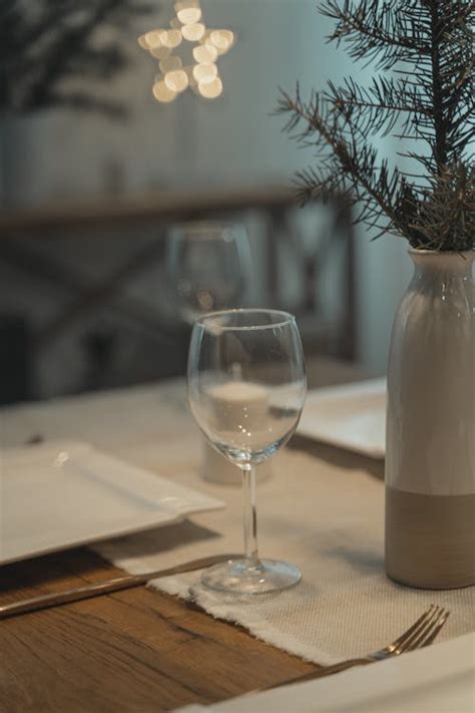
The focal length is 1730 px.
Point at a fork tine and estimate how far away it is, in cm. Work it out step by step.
Position in the image: (412, 629)
Edge pixels: (383, 650), (436, 607)
Apparent size = sqrt((436 - 383)^2 + (650 - 607)^2) = 68 px
Actual size: about 4.1 cm
Distance = focal length * actual size / apparent size = 1730 * 4.1 / 68 = 104.3 cm
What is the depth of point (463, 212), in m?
1.05
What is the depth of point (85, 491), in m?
1.32
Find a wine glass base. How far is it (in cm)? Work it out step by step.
Position in the image: (251, 577)
Edge pixels: (201, 578), (301, 575)
Apparent size = sqrt((301 - 201)^2 + (578 - 575)^2) = 100 px
Actual size: about 6.5 cm
Distance = focal length * actual size / apparent size = 1730 * 6.5 / 100 = 112.5 cm
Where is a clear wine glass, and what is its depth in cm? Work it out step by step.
Position in the image: (248, 417)
Edge pixels: (246, 309), (252, 592)
Apparent size = sqrt((252 - 246)^2 + (592 - 309)^2) = 283 px
Actual size: about 18.1 cm
Distance = focal length * actual size / apparent size = 1730 * 18.1 / 283 = 110.6 cm
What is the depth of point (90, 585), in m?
1.14
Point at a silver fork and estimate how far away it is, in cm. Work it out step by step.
Position in the image: (394, 648)
Edge pixels: (270, 686), (446, 620)
Apparent size = sqrt((446 - 270)^2 + (686 - 620)^2) = 188 px
Actual size: about 11.3 cm
Distance = focal length * actual size / apparent size = 1730 * 11.3 / 188 = 104.0 cm
